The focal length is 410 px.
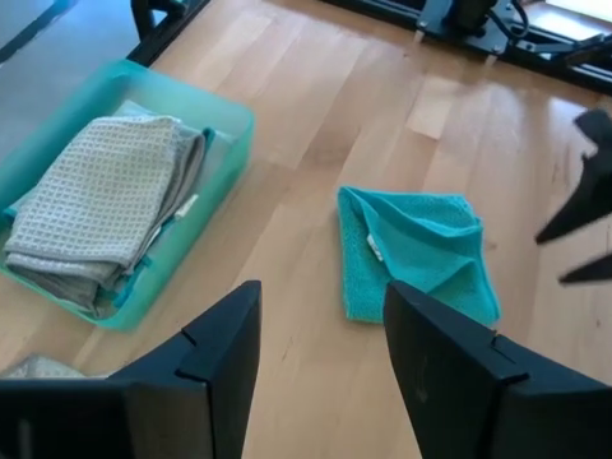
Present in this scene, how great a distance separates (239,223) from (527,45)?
0.480 m

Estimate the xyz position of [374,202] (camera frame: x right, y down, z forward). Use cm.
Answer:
(7.1, -2.9, 43.6)

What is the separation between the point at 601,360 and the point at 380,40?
1.576 ft

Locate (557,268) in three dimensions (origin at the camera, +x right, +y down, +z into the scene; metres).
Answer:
(0.269, 0.042, 0.451)

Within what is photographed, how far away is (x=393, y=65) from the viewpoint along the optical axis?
22.82 inches

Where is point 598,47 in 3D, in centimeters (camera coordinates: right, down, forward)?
(37.7, -23.4, 54.8)

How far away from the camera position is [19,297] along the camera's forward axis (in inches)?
14.73

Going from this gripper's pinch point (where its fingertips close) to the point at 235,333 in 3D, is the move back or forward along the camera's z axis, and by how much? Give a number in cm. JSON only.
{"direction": "back", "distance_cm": 3.6}

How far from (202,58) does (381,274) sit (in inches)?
14.84

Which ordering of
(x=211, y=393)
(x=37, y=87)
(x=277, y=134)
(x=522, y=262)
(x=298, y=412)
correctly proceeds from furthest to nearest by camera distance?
1. (x=37, y=87)
2. (x=277, y=134)
3. (x=522, y=262)
4. (x=298, y=412)
5. (x=211, y=393)

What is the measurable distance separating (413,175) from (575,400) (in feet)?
1.516

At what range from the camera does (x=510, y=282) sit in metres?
0.436

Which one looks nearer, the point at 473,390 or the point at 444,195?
the point at 473,390

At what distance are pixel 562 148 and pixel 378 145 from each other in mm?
239

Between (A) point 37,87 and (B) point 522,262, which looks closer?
(B) point 522,262

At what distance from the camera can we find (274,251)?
42.6 centimetres

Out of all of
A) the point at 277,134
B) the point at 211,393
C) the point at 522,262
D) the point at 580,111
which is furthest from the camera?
the point at 580,111

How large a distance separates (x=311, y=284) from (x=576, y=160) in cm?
38.0

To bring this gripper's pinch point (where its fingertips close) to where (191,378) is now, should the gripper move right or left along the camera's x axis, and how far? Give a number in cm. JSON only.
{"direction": "left", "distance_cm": 2.1}

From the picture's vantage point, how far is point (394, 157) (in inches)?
19.77

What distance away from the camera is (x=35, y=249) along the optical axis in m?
0.351

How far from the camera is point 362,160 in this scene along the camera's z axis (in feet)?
1.624

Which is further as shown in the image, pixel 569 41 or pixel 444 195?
pixel 569 41

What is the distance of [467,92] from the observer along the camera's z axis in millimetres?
568

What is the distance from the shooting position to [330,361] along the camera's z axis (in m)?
0.379

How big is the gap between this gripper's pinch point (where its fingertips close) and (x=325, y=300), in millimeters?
301

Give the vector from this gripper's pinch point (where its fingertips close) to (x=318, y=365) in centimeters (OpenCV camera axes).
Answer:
(0.6, 10.4, 26.6)
